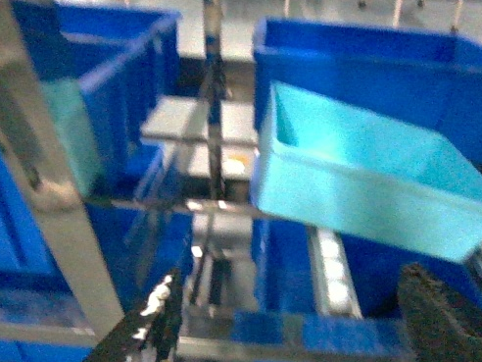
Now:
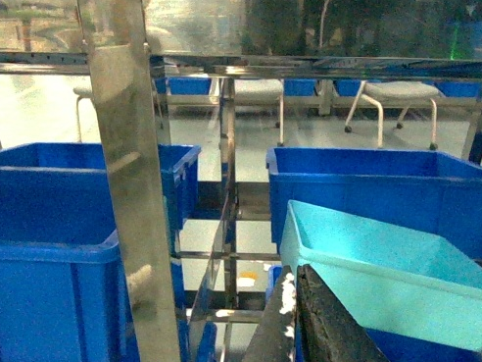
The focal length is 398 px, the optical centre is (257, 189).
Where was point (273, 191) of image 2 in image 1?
[259, 72]
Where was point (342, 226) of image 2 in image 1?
[331, 118]
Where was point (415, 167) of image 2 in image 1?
[428, 51]
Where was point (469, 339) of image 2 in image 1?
[452, 251]
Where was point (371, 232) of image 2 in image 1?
[363, 126]
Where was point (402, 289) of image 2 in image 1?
[386, 195]
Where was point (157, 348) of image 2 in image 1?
[76, 258]
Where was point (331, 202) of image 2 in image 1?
[323, 88]
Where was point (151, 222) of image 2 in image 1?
[26, 106]
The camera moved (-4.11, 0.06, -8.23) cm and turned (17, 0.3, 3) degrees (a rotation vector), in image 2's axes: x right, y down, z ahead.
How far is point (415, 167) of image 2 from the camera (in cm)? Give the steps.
Same point in image 1: (428, 51)
Lens distortion: small
Corrected for the turn = (428, 51) rotated by (-17, -0.3, -3) degrees = (412, 166)
Parallax in x = 412 - 415 = -3 px, too small to triangulate
Depth by eye ~ 106.6 cm
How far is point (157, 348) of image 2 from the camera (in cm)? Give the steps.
Same point in image 1: (76, 258)
Lens distortion: small
Corrected for the turn = (76, 258) rotated by (-17, -0.3, -3) degrees = (61, 402)
Parallax in x = 61 - 157 = -96 px
Pixels from centre = 61 - 257 = -196 px
Depth = (focal length * move right - pixels from centre * move ahead) / parallax = (398 * (-4.11) - (-196) * (-8.23)) / (-96) = (-1635.78 - 1613.08) / (-96) = -3248.86 / (-96) = 33.8 cm
